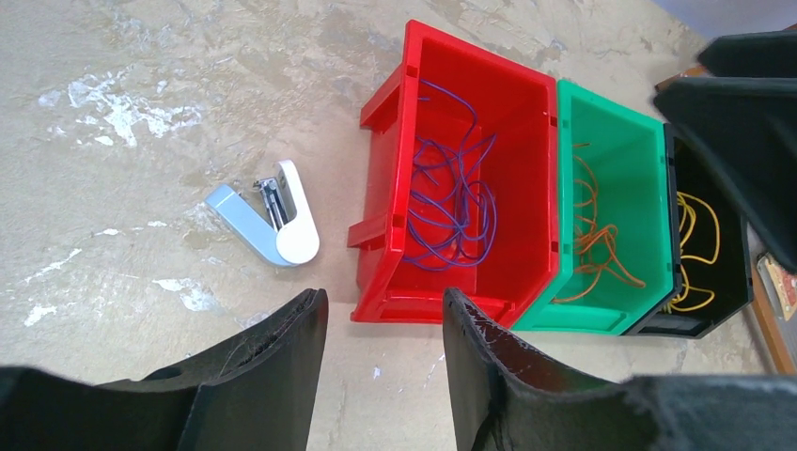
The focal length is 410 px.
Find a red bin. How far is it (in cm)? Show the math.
Pixel: (507, 91)
Edge pixels: (369, 170), (557, 177)
Size in the image = sqrt((557 - 369)^2 + (177 - 170)^2) = 188 px
Real size: about 13.1 cm
Depth = focal length * real size / size in the image = 410 * 13.1 / 188 = 28.6 cm
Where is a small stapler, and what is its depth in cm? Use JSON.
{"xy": [280, 237], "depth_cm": 23.8}
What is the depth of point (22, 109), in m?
0.215
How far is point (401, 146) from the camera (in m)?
0.224
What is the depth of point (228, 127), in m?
0.260
